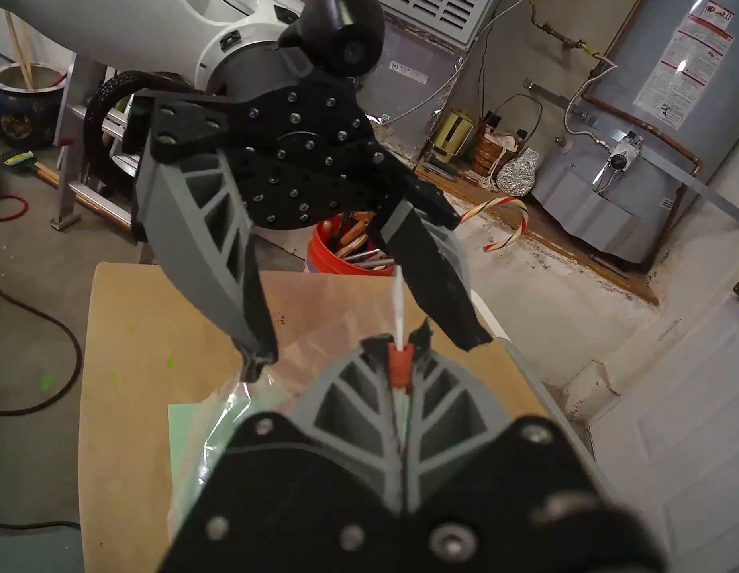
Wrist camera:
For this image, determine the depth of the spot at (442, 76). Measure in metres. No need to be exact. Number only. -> 1.36
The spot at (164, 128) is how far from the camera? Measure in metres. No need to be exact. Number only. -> 0.13
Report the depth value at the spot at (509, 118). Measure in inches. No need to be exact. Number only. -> 67
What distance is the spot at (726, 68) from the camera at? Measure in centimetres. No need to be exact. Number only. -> 102
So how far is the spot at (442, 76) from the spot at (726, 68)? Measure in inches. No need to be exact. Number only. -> 41
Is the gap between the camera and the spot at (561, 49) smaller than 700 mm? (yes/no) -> no
